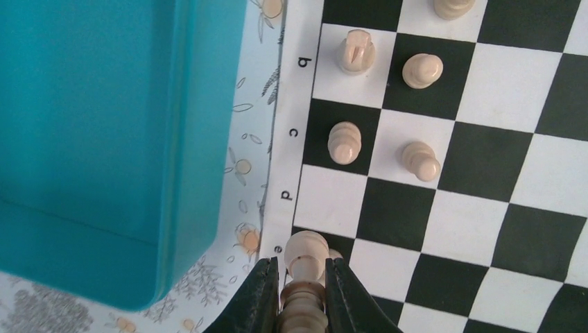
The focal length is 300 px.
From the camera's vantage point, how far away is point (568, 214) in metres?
0.152

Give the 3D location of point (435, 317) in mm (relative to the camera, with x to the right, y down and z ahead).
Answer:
(84, 92, 180)

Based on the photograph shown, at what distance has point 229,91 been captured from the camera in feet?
0.532

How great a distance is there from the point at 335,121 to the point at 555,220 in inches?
4.91

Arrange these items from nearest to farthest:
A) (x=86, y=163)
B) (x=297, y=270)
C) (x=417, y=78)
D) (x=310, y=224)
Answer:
(x=297, y=270)
(x=417, y=78)
(x=310, y=224)
(x=86, y=163)

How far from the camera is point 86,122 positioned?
0.191 meters

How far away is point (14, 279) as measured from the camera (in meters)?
0.242

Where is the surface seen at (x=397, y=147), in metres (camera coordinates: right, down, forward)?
(0.054, -0.010, 0.159)

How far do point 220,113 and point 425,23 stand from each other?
4.32 inches

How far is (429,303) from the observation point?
17.8 cm

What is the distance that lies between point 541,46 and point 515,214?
3.26 inches

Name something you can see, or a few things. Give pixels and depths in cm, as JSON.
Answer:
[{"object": "checkered board", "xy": [292, 105], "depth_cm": 16.4}]

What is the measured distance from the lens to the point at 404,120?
155 mm

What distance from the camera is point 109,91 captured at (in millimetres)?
182

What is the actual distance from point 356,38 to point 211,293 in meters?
0.185

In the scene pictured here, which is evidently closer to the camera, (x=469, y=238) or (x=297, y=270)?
(x=297, y=270)

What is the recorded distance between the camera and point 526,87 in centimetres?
14.1
